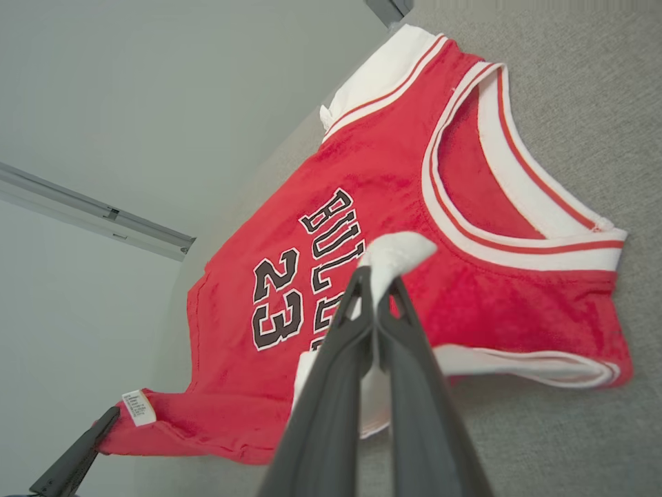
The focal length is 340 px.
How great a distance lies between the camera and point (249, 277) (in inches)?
15.68

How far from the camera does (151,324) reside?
3.420 feet

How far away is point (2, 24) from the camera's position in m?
0.700

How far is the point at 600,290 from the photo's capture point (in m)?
0.143

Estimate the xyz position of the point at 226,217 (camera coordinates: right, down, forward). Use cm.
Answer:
(-17.6, -5.3, 59.6)

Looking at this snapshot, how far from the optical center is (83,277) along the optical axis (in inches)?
38.65

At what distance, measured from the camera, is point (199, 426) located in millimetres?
299

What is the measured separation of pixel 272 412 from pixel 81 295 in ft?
3.025

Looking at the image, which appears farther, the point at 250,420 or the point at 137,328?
the point at 137,328

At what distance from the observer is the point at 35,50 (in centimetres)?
75.6

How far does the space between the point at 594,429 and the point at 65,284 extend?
1.143 meters

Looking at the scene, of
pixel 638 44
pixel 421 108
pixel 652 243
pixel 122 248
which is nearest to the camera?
pixel 652 243

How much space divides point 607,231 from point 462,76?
0.151 metres

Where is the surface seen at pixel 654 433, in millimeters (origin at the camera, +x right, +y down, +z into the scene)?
(132, 76, 124)

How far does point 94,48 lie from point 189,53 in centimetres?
20.1

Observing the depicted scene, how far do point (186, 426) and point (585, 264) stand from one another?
0.323m

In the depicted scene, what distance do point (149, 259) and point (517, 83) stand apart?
117.2 cm

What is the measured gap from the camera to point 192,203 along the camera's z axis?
1.177m

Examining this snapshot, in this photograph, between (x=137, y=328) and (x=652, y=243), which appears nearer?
(x=652, y=243)

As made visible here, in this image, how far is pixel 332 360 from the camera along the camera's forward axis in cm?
7.2

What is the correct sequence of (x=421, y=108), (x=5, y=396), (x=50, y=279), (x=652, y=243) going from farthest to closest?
(x=50, y=279)
(x=5, y=396)
(x=421, y=108)
(x=652, y=243)

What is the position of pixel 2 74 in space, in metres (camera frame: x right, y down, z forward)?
(-0.748, -0.395, 0.797)

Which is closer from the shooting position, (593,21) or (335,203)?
(593,21)
